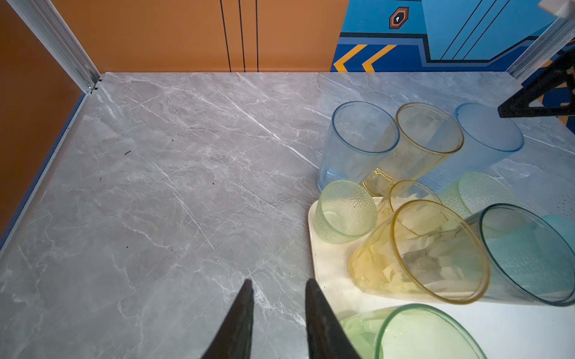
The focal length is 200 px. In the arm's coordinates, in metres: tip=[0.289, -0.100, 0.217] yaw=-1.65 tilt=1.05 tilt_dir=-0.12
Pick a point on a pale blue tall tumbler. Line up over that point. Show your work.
Pale blue tall tumbler: pixel (344, 162)
Going straight down, the gripper lands at: (265, 309)
Offset right in the picture ≈ 0.092 m
Offset up in the picture ≈ 0.145 m
Picture right, in the arm's axes = (cos(yaw), sin(yaw)) = (cos(-1.65), sin(-1.65)) = (-0.079, -0.997)
Picture up, in the arm's axes = (-sin(yaw), cos(yaw)) = (0.997, -0.079)
Move = offset right · picture right + offset up · picture up = 0.092 · (-0.079, -0.997) + 0.145 · (0.997, -0.079) = (0.137, -0.103) m
Goal = tip + move = (0.289, -0.100) + (0.137, -0.103) = (0.426, -0.203) m
Length of the move = √(0.137² + (-0.103)²) = 0.171 m
Already lined up (within 0.02 m)? 0.171 ≥ 0.02, so no
